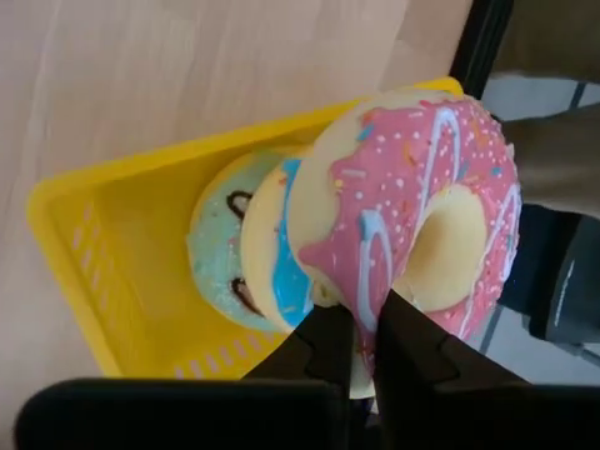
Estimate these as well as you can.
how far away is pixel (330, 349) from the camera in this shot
0.07 m
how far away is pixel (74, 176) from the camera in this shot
0.10 m
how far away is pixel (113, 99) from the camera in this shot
0.15 m
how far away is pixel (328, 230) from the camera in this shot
0.09 m
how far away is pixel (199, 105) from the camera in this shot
0.17 m
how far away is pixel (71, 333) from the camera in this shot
0.17 m
